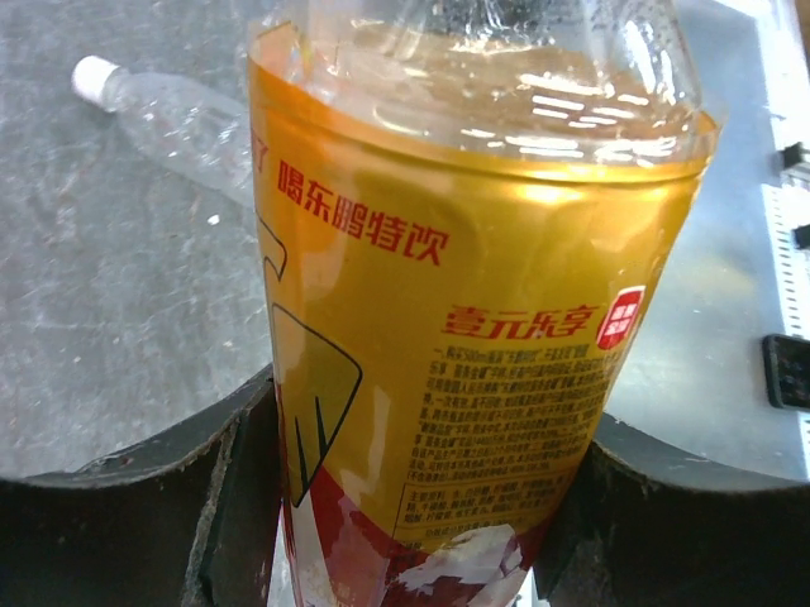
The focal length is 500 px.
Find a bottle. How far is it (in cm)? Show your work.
Location: (184, 125)
Edge pixels: (153, 159), (191, 80)
Size in pixels = sqrt((191 - 153)^2 + (159 - 80)^2) = 88 px
Physical size ≈ 6.7 cm
Depth = focal length * physical size / size in pixels = 500 * 6.7 / 88 = 38.1 cm
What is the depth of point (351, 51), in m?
0.061
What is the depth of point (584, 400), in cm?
7.5
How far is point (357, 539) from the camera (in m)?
0.088
